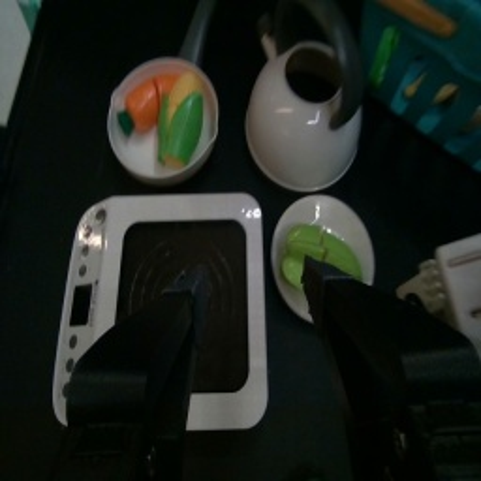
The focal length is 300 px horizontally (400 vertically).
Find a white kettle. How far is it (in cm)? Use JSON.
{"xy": [303, 119], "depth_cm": 25.8}
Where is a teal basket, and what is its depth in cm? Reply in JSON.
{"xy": [431, 81], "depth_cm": 27.0}
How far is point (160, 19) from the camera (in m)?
0.380
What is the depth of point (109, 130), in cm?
29.4
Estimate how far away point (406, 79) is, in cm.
28.5
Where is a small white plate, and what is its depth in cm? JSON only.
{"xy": [333, 215], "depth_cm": 28.1}
